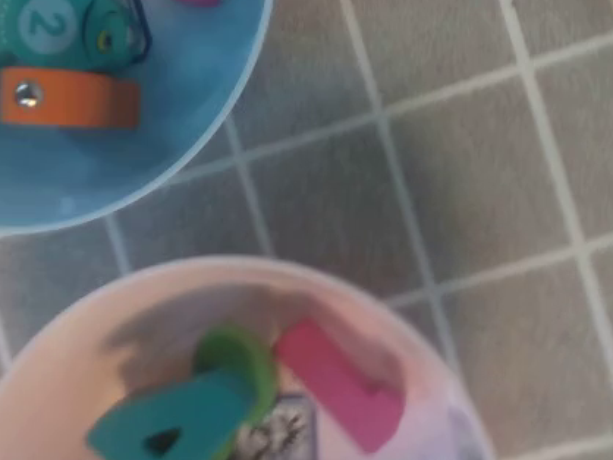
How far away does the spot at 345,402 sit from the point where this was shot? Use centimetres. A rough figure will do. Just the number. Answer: 23
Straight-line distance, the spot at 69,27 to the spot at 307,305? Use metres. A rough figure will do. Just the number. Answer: 0.09
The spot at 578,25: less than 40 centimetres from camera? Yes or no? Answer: yes
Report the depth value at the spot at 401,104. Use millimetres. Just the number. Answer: 230
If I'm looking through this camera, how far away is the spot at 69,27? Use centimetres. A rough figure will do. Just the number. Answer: 23
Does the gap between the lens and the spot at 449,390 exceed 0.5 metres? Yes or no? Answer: no
